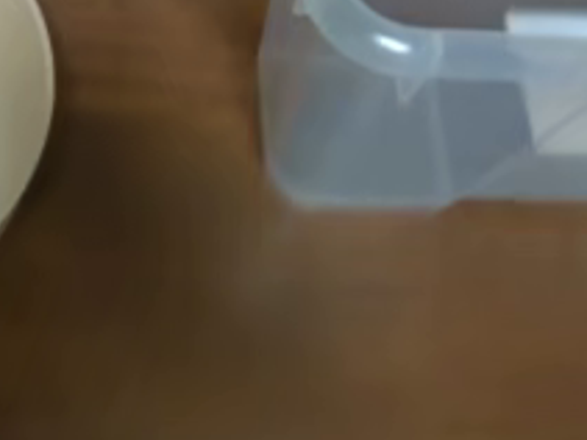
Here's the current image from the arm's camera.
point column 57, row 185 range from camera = 13.6 inches
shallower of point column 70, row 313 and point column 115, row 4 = Point column 70, row 313
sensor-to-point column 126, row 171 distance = 14.0 inches
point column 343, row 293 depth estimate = 14.1 inches
